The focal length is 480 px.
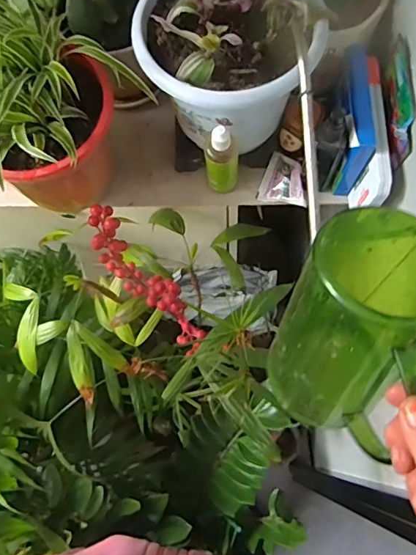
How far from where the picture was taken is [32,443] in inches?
33.23

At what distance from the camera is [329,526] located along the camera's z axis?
46.70 inches

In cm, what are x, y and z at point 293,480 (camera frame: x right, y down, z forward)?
(21.9, 52.0, 126.0)

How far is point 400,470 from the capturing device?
27.5 centimetres

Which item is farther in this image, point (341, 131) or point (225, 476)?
point (225, 476)

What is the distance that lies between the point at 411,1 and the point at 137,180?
35.7 cm

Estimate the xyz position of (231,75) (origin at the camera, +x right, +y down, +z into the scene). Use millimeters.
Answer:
(23, -192, 457)

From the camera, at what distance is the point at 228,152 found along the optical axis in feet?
1.682

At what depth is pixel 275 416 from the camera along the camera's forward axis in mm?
786

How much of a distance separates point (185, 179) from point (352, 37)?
25.1cm

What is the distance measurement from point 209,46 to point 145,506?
0.695 metres

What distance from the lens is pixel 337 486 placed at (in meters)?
1.095

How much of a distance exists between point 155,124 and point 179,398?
518 millimetres

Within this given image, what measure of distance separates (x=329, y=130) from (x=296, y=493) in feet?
3.431

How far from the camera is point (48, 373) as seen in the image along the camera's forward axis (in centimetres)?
74.3

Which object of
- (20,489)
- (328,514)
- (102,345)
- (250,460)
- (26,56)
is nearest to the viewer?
(26,56)

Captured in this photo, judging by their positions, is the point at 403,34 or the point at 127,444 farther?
the point at 127,444

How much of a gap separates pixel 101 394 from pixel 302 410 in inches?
19.68

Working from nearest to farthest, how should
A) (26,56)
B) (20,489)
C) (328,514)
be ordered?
1. (26,56)
2. (20,489)
3. (328,514)

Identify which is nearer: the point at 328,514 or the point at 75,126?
the point at 75,126

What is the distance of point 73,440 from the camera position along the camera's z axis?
81.8 cm

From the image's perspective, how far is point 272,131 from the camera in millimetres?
575

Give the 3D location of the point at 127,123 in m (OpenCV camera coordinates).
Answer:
(-0.104, -0.200, 0.623)
